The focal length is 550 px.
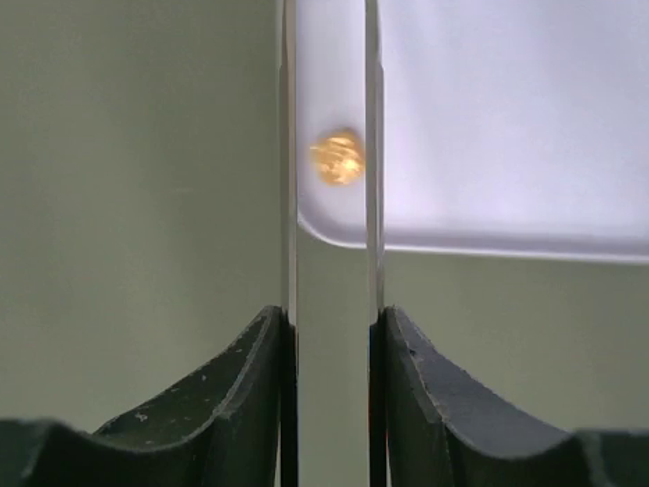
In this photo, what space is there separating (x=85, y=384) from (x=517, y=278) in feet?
0.925

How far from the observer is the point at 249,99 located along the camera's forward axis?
29.7 centimetres

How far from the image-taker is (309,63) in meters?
0.282

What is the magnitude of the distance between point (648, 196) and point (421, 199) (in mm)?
114

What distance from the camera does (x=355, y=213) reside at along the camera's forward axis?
0.976 feet

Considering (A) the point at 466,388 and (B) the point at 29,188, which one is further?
(B) the point at 29,188

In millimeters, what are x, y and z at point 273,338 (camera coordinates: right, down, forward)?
(-11, 20, 117)

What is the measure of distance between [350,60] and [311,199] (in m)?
0.075

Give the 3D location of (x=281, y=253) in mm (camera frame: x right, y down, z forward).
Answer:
(-24, 6, 314)

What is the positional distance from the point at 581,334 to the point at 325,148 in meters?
0.172

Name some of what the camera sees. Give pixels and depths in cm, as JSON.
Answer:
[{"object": "tan chocolate", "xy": [338, 156], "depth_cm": 28.5}]

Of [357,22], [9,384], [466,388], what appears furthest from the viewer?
[9,384]

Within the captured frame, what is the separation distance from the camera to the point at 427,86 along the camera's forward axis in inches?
10.85

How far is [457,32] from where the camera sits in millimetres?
267

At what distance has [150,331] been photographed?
1.128ft

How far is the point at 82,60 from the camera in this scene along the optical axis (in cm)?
31.1

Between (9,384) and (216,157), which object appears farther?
(9,384)

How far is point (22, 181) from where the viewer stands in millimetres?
336
